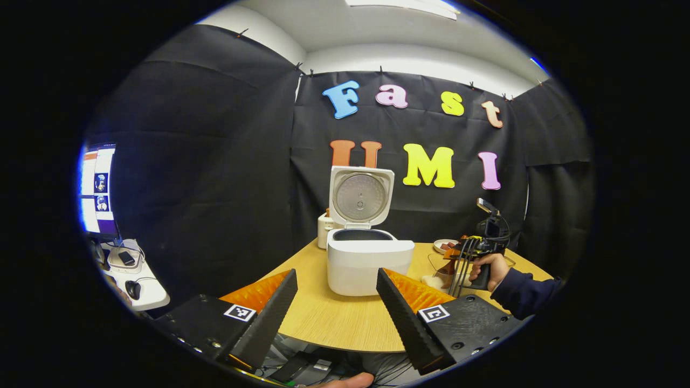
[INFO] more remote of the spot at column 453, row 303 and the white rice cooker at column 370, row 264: the white rice cooker at column 370, row 264
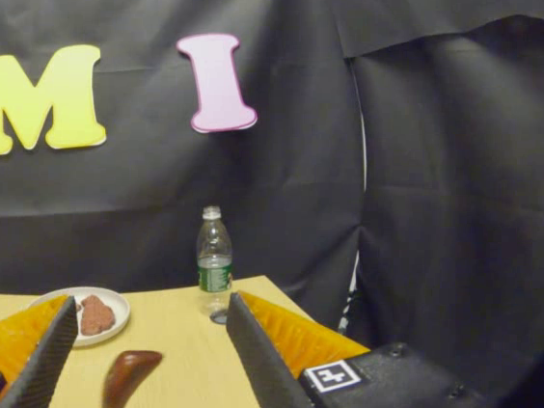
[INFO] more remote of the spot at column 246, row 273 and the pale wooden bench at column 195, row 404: the spot at column 246, row 273
